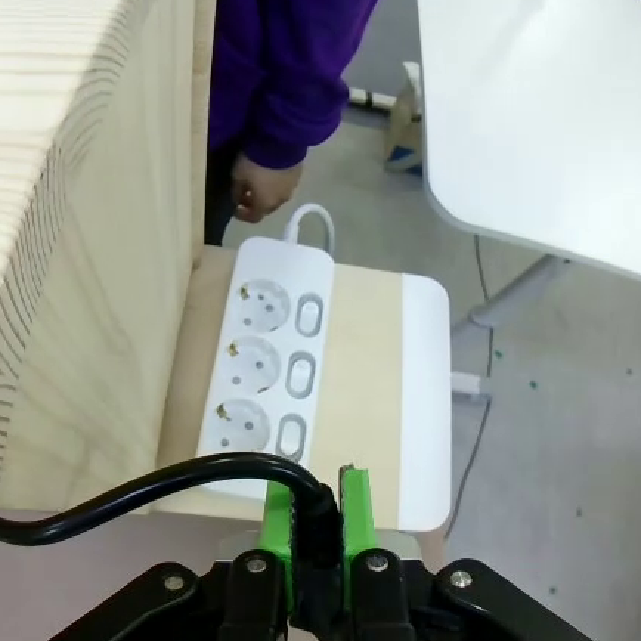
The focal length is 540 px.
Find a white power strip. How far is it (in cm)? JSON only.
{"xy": [269, 353], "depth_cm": 35.2}
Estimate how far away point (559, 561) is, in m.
1.369
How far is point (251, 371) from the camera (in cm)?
34.7
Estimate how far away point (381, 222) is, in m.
1.608
